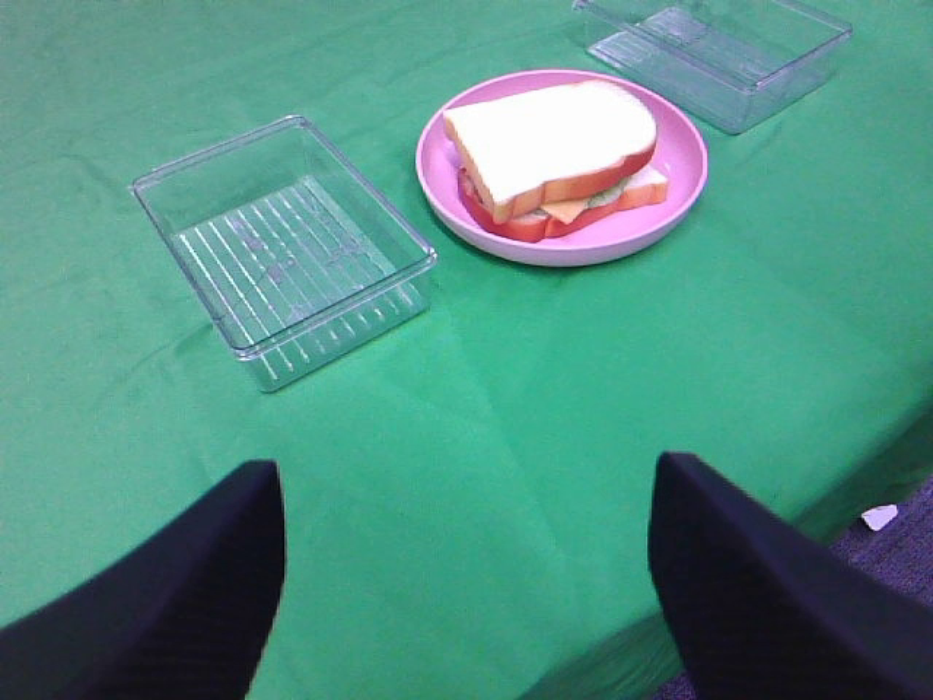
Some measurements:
**will need to grip the sandwich at (556,159), how wide is it
(Unit: millimeters)**
140mm

**distance from the plate at (620,234) to the sandwich at (556,159) (millimeters)?**
69mm

